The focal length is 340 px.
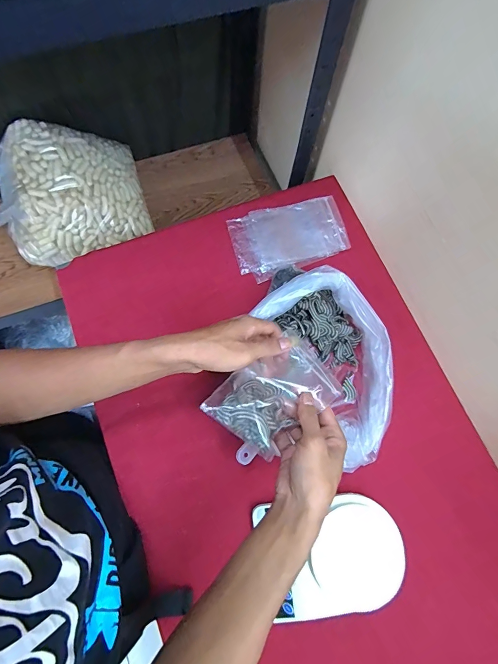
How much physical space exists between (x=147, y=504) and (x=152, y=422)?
0.105 metres

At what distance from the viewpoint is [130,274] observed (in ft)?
1.786

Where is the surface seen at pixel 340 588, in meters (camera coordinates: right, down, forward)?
(0.112, 0.312, 0.415)

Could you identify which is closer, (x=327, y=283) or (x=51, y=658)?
(x=51, y=658)

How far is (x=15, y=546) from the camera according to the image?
0.762 feet

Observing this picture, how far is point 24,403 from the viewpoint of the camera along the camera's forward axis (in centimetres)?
32.6

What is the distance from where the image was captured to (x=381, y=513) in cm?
43.2

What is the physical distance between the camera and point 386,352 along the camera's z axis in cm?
46.8

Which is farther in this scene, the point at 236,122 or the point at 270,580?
the point at 236,122

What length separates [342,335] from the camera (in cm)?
51.8

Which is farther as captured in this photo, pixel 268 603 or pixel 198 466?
pixel 198 466

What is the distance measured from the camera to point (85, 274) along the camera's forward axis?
0.543 metres

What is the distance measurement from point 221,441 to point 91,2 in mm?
497

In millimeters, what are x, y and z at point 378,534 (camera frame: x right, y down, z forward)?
(161, 252, 424)

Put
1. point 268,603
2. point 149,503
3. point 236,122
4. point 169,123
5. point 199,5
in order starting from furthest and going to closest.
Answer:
point 236,122
point 169,123
point 149,503
point 199,5
point 268,603

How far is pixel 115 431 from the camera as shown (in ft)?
1.563

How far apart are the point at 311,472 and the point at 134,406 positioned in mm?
276

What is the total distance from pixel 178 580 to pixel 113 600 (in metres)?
0.128

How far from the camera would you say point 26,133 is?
58.6cm

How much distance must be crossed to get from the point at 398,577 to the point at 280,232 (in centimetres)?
49.9

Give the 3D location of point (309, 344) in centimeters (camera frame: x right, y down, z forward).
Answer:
(9.3, 1.9, 52.2)

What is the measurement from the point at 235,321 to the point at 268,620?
0.900ft

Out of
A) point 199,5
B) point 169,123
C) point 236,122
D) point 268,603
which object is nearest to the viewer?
point 268,603
